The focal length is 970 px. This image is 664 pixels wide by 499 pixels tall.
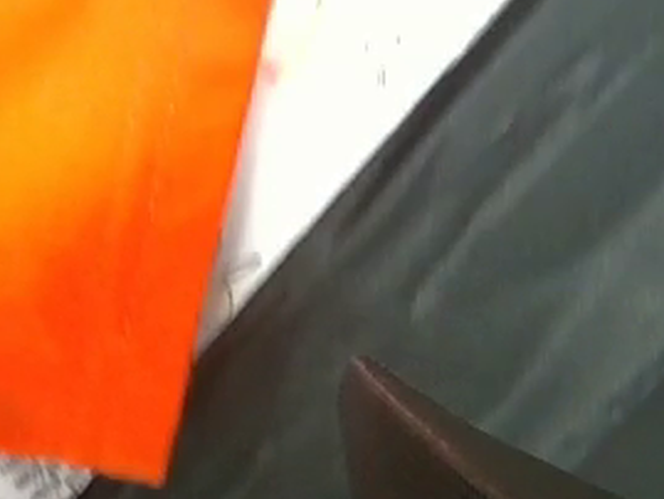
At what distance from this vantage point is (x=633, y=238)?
0.179 m

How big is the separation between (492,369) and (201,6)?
0.271ft

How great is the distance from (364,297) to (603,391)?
0.048m

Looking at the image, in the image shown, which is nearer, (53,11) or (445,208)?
(53,11)

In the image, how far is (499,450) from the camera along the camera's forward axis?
0.355 ft

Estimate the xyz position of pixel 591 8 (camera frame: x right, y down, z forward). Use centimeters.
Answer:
(4.1, -3.9, 16.7)

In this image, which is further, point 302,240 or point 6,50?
point 302,240

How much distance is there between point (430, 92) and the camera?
0.542 ft

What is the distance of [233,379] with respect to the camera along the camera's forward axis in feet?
0.568

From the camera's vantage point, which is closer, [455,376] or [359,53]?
[359,53]

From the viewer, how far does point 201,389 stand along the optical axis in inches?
6.79

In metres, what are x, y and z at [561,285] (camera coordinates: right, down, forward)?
(0.039, 0.006, 0.179)

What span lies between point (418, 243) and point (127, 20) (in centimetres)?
6.2

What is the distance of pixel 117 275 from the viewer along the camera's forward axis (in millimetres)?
161

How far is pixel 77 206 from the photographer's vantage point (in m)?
0.156

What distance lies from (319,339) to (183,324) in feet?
0.081

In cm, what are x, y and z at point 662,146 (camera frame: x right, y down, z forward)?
(5.4, -1.7, 17.5)

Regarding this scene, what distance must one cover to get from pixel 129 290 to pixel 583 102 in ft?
0.268

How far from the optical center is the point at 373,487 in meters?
0.130

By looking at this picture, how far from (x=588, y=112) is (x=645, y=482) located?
2.82 inches

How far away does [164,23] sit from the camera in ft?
0.493
